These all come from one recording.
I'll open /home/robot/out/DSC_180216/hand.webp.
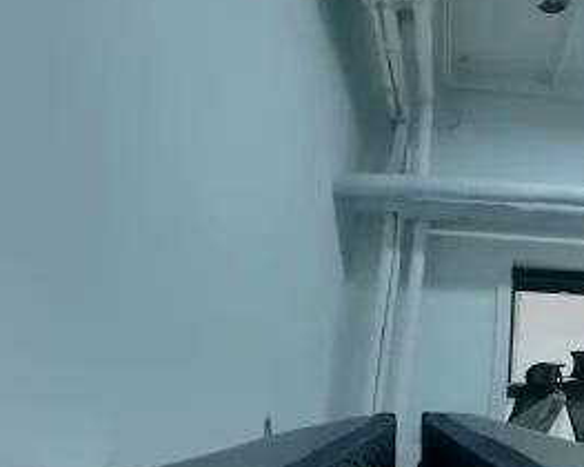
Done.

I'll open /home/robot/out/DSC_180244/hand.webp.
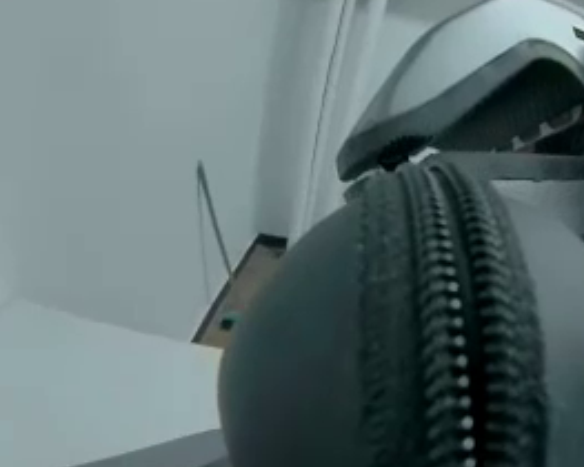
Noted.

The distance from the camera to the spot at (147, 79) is 86.9 centimeters.
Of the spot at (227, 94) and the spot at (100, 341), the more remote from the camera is the spot at (227, 94).
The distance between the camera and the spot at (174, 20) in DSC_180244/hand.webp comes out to 89.5 centimeters.
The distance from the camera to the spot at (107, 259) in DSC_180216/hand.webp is 78.4 centimeters.
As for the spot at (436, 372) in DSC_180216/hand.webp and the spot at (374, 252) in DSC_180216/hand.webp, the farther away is the spot at (374, 252) in DSC_180216/hand.webp.
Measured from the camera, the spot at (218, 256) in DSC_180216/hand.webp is 115.8 centimeters away.
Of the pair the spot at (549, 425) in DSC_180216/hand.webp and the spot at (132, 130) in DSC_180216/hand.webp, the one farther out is the spot at (549, 425) in DSC_180216/hand.webp.
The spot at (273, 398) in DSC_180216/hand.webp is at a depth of 148.0 centimeters.
